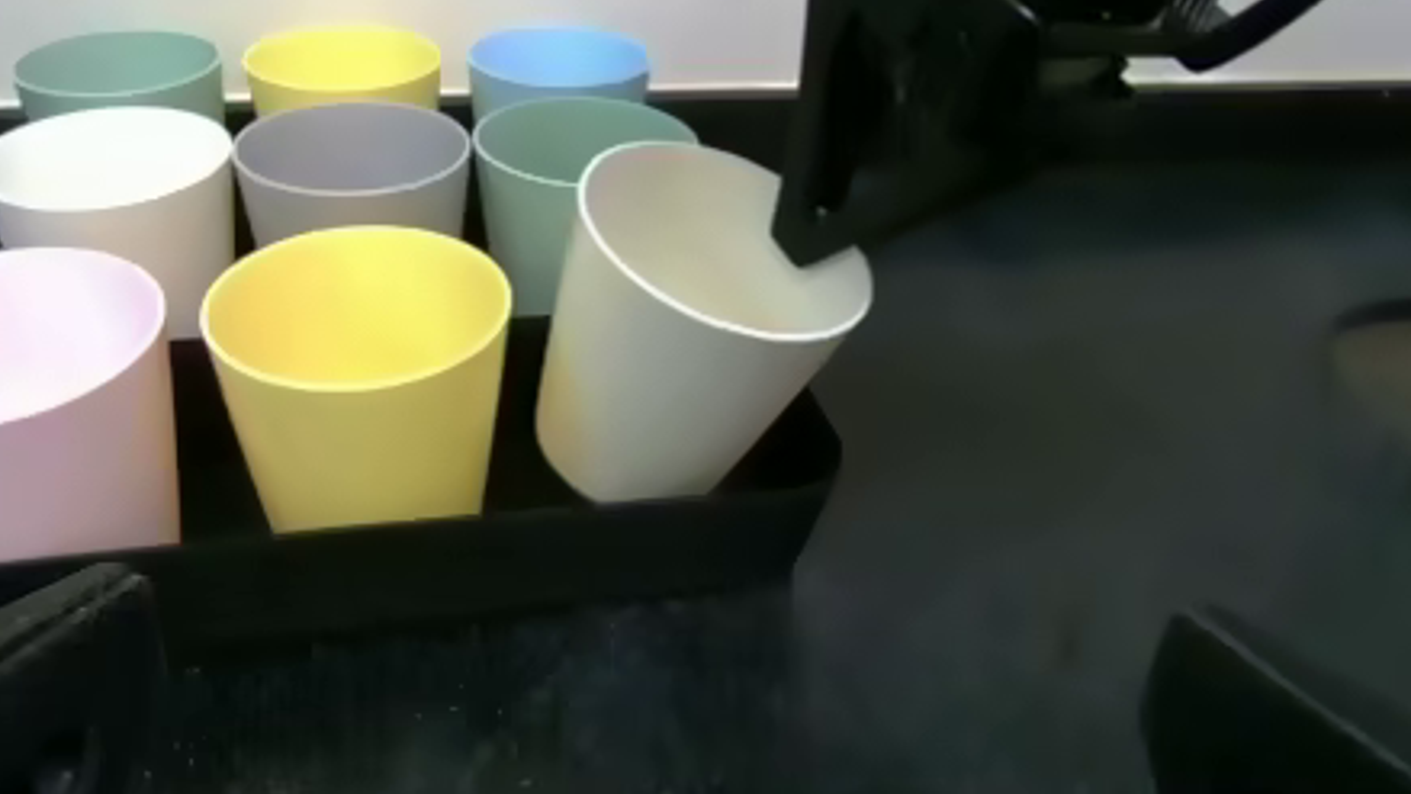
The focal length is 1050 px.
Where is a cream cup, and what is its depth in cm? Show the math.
Position in the image: (686, 361)
Edge pixels: (569, 239), (774, 419)
Apparent size = √((774 - 569)² + (419 - 239)²) = 273 px
True size ≈ 6.9 cm
Distance = focal length × true size / apparent size = 1050 × 6.9 / 273 = 26.5 cm
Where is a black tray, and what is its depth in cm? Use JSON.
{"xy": [554, 551], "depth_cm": 26.6}
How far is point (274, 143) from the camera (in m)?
0.347
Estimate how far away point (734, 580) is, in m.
0.291
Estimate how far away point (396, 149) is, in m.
0.368
